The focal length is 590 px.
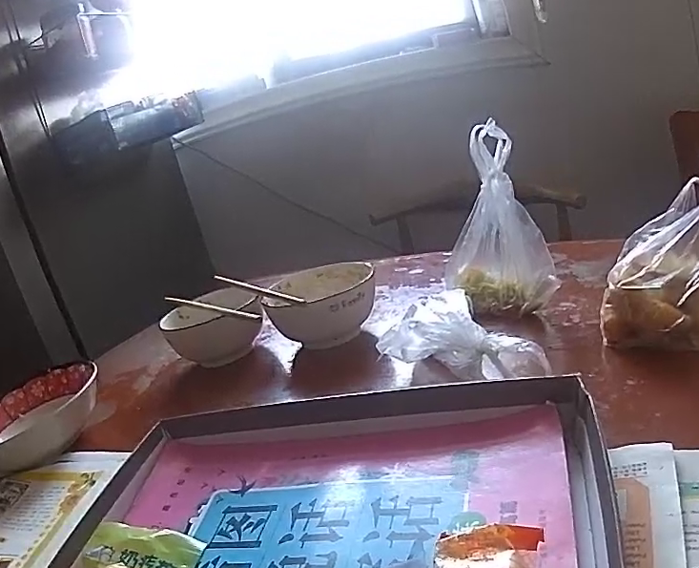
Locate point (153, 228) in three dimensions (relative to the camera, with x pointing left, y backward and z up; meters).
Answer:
(0.450, -1.314, 0.147)

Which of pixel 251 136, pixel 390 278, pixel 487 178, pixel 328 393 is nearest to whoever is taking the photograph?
pixel 328 393

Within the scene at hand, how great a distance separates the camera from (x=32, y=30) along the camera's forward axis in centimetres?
99.3

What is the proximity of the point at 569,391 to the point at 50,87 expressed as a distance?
3.639 feet

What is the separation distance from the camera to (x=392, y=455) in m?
0.351

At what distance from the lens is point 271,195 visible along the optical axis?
4.832 ft

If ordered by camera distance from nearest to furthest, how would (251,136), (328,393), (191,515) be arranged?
(191,515), (328,393), (251,136)

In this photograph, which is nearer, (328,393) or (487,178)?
(328,393)

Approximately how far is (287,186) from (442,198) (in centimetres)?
38.0

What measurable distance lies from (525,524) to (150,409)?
40.5 cm

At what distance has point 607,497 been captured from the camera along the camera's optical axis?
0.776 ft

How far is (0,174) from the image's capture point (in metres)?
0.906

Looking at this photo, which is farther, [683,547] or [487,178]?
[487,178]

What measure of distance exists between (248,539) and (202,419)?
123 millimetres

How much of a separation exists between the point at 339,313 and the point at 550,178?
940 mm

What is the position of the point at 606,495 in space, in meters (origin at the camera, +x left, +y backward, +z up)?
(-0.121, -0.241, -0.093)

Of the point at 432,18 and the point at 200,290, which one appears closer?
the point at 432,18

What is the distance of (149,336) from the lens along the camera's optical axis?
77.8cm

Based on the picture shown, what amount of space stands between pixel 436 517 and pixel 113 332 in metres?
0.992

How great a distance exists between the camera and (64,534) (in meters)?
0.373

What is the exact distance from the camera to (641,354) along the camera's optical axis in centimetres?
42.2

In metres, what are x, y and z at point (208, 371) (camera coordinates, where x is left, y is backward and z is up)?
(0.148, -0.598, -0.088)

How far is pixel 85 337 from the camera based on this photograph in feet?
3.447
